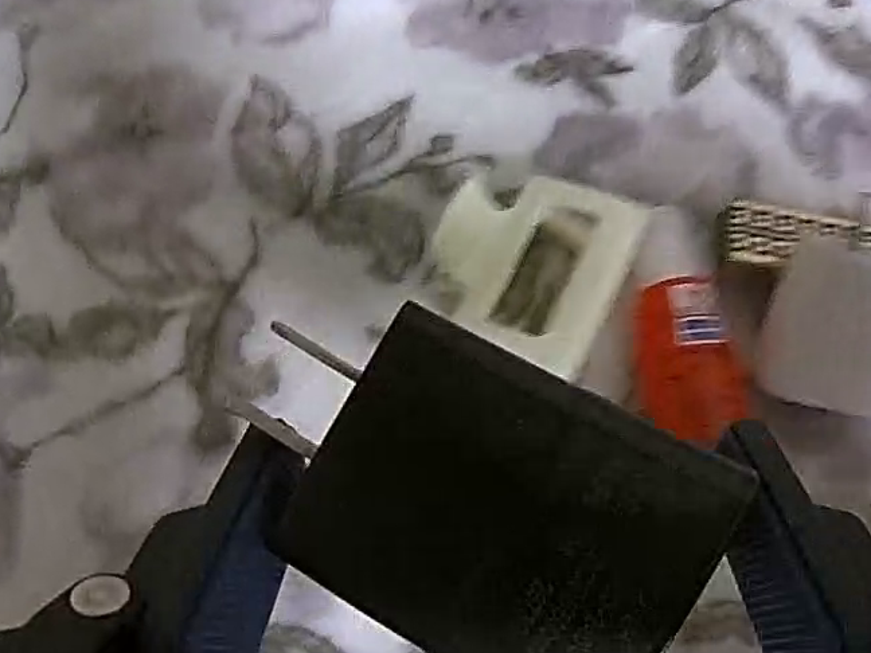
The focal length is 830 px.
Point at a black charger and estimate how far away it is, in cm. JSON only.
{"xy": [511, 542], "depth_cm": 9.5}
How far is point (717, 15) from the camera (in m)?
0.278
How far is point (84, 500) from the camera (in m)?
0.197
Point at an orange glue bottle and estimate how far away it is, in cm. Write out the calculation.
Pixel: (686, 367)
Opposite edges: (634, 344), (721, 316)
Span in the image = √((721 - 634)² + (344 - 316)²) = 91 px
Actual span ≈ 2.5 cm
Depth = focal length × actual span / span in the image = 830 × 2.5 / 91 = 22.8 cm
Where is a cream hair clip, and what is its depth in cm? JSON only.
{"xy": [543, 269], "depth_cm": 21.0}
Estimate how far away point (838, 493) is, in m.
0.215
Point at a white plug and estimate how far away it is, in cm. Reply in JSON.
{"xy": [842, 341], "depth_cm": 20.2}
